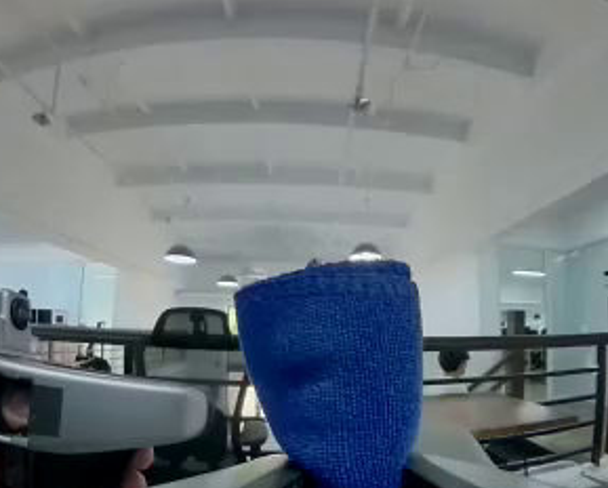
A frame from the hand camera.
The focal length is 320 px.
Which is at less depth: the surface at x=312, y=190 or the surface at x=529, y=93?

The surface at x=529, y=93 is closest.

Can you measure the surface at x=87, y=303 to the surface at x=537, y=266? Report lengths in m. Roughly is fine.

roughly 8.3 m

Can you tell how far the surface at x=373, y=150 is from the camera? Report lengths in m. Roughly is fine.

About 4.6 m.

